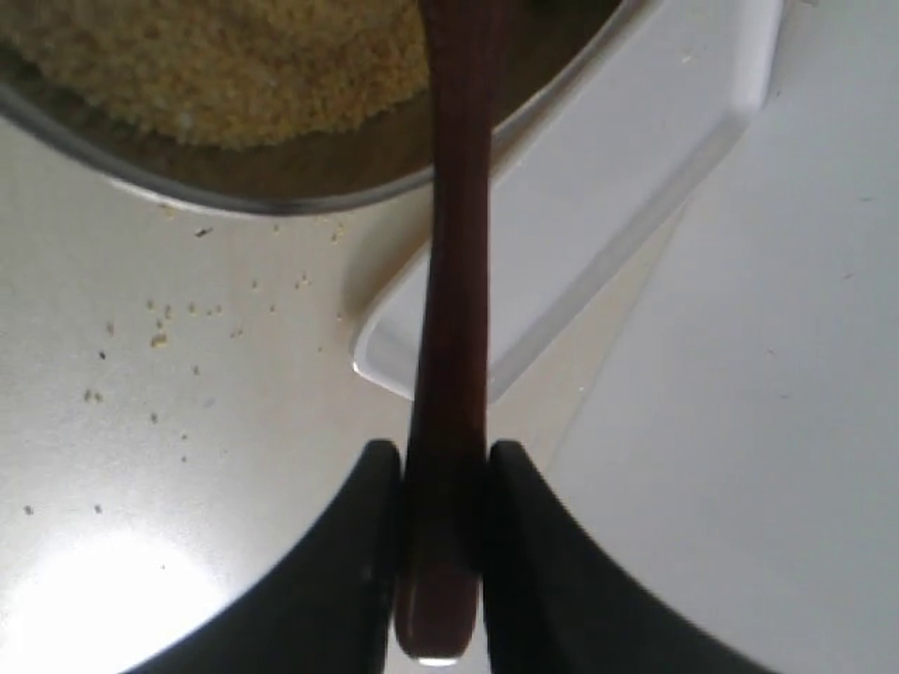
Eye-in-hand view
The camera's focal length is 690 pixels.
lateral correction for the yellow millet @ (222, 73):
Left
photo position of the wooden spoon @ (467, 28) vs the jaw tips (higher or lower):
Higher
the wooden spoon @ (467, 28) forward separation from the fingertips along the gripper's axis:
1 cm
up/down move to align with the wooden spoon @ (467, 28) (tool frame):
Up by 7 cm
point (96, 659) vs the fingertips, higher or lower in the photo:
Lower
